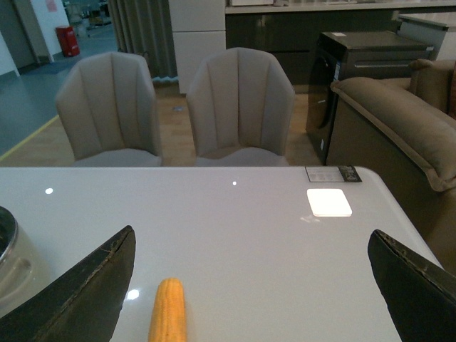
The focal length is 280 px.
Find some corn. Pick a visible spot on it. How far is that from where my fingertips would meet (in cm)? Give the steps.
Where the fingertips would meet: pixel (250, 238), depth ≈ 10.0 cm
Corn: pixel (169, 310), depth ≈ 39.0 cm
Ahead = object depth - fingertip depth = 39.0 - 10.0 = 29.0 cm
Right of the fingertips ≈ -8.9 cm
Down from the fingertips ≈ 16.5 cm
Total distance = √(ahead² + right² + down²) = √(29.0² + (-8.9)² + 16.5²) = 34.5 cm
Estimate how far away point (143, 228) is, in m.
0.613
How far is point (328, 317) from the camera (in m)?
0.439
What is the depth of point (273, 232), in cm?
59.9
